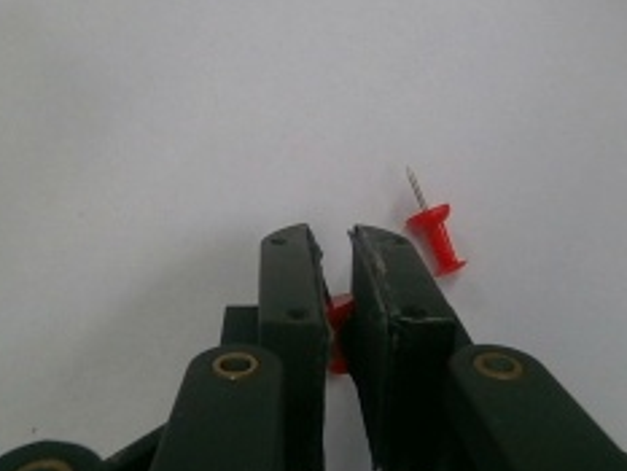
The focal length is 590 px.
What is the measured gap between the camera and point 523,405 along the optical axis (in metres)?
0.066

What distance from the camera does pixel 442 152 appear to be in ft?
0.427

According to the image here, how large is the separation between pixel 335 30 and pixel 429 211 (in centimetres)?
4.5

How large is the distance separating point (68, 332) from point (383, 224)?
0.212ft

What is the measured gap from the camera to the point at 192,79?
121 millimetres

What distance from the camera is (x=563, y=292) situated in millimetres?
128

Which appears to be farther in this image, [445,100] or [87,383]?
[445,100]

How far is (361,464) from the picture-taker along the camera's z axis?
0.108 m

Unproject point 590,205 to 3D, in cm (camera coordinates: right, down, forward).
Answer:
(6.2, -0.6, 13.5)

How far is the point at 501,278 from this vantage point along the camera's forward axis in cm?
12.5

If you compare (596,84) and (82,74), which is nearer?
(82,74)

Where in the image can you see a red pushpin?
(340, 332)

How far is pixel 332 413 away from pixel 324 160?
52 millimetres

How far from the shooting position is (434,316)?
7.7 centimetres

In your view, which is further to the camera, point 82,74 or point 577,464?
point 82,74

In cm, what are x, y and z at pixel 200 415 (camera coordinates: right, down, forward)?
(-1.2, 2.0, 6.2)

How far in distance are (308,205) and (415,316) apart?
1.84 inches

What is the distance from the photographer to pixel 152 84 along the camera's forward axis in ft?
0.389
